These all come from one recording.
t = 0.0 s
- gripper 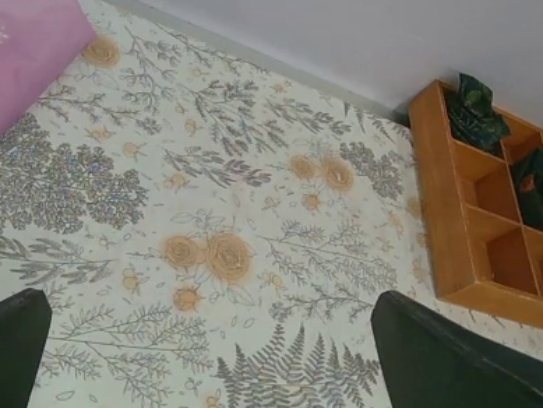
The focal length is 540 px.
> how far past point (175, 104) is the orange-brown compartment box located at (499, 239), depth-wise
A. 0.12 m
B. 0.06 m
A
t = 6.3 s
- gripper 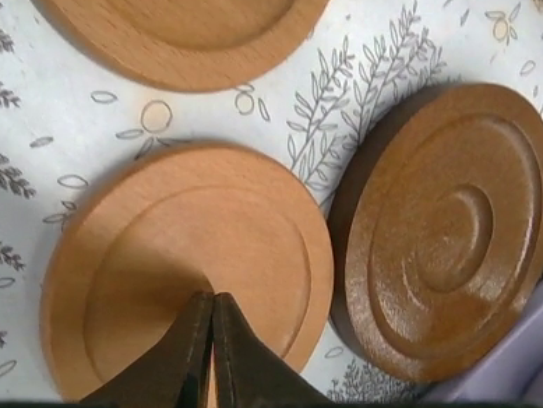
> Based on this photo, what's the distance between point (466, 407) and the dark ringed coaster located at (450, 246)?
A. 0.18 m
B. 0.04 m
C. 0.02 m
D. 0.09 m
A
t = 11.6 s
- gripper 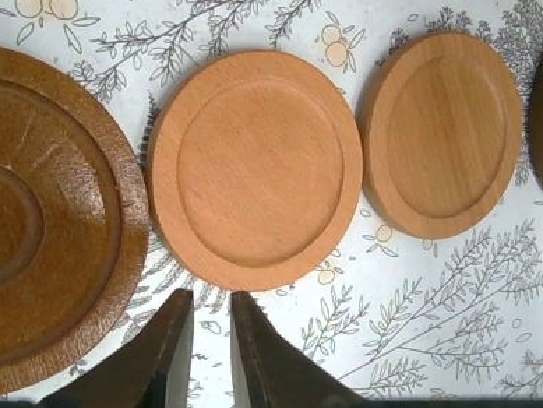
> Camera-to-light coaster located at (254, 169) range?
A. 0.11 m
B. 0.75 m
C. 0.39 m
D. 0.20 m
D
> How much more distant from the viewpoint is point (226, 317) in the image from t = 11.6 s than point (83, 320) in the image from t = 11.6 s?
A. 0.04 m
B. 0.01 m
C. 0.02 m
A
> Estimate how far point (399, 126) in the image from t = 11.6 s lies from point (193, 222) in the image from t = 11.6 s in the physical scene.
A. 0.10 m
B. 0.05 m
A
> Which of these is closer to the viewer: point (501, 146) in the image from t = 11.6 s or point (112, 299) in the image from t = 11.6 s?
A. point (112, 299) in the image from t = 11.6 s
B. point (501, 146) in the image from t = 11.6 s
A
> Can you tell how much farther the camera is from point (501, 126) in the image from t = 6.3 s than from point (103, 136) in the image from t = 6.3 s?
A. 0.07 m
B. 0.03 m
A
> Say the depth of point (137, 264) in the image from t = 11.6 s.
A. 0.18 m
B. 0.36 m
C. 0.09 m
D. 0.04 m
A
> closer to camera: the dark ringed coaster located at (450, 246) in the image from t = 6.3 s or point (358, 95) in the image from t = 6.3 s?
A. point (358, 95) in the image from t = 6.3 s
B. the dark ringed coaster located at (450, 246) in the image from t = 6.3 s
A
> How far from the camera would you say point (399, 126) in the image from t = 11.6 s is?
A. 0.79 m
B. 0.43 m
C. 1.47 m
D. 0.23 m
D
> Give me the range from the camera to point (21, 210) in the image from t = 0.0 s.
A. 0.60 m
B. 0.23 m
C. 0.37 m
C
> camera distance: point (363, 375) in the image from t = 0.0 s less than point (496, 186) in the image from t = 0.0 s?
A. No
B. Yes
B
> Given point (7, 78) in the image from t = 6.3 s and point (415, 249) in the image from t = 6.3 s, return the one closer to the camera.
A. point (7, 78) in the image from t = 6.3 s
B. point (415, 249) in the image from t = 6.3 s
A
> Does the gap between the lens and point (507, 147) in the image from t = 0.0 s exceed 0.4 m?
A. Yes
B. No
A
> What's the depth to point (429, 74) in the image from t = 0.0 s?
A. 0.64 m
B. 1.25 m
A
